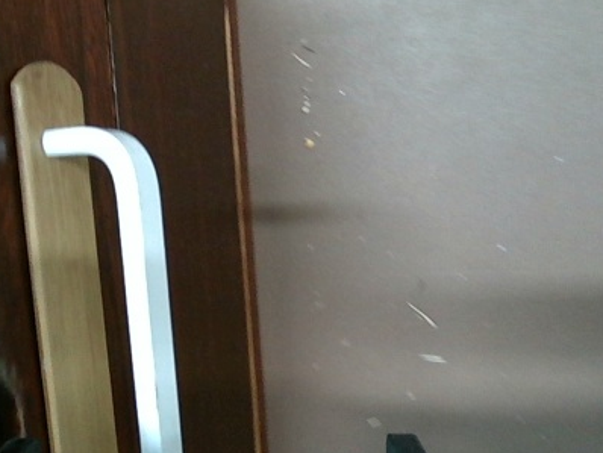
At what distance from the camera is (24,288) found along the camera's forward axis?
15.6cm

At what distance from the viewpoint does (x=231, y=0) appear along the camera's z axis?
30.6 centimetres

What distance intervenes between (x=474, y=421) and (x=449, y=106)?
6.10 inches

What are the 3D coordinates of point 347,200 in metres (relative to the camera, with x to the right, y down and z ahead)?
(0.023, -0.013, 0.305)

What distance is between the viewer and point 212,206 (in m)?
0.284

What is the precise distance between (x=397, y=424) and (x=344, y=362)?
0.042m

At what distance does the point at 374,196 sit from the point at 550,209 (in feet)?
0.263

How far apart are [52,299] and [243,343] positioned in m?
0.160

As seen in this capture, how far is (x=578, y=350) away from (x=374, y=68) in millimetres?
163

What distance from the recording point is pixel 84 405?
0.567ft

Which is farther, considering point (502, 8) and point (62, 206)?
point (502, 8)

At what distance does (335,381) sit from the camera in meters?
0.318

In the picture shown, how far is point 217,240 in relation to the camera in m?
0.287

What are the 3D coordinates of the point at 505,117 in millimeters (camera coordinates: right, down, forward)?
(92, -50, 277)

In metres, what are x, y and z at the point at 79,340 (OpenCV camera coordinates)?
(-0.068, 0.035, 0.173)

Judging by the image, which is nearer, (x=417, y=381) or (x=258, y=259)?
(x=417, y=381)

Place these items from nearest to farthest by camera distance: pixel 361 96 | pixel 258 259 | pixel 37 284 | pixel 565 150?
pixel 37 284
pixel 565 150
pixel 361 96
pixel 258 259

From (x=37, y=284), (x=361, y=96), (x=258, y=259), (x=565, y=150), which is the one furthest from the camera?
(x=258, y=259)

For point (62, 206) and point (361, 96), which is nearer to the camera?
point (62, 206)

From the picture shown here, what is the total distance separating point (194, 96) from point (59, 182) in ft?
0.371

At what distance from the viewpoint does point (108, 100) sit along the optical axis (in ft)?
0.660

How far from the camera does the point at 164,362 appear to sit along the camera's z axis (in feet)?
0.548

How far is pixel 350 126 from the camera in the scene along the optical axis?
0.983 ft
